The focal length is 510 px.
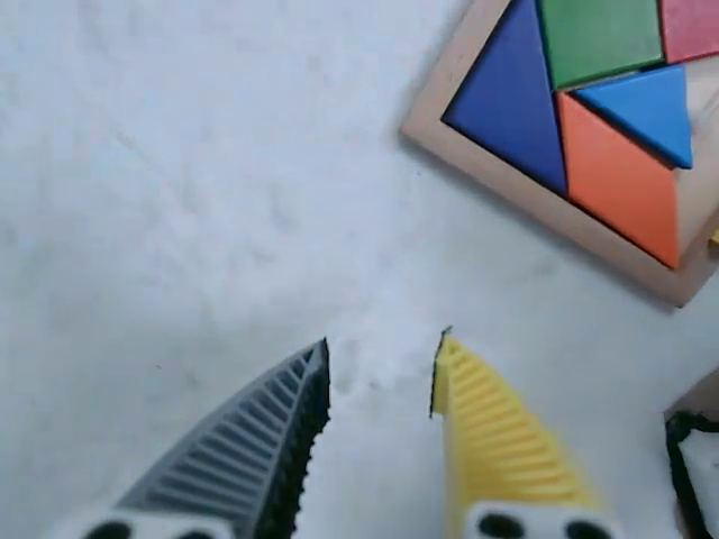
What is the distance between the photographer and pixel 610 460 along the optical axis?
0.696ft

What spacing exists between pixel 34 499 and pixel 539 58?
0.897 ft

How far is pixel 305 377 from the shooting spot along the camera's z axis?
114mm

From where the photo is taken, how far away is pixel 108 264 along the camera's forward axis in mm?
196

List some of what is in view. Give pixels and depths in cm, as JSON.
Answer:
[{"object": "white table", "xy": [170, 168], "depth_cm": 18.5}]

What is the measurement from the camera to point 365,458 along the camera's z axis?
0.216 meters

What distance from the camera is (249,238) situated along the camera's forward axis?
19.1 centimetres

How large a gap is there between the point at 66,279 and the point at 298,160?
0.102 m

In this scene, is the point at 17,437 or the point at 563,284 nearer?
the point at 563,284

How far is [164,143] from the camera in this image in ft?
0.599

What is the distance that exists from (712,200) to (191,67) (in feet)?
0.614

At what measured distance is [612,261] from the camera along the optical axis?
7.17 inches

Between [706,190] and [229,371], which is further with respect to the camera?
[229,371]

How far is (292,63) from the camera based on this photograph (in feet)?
0.571

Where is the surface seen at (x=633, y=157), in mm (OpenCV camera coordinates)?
(92, -38, 171)

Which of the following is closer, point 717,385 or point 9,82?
point 9,82

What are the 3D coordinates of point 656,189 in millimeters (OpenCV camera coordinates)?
(102, -28, 174)

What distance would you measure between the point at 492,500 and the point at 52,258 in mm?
184
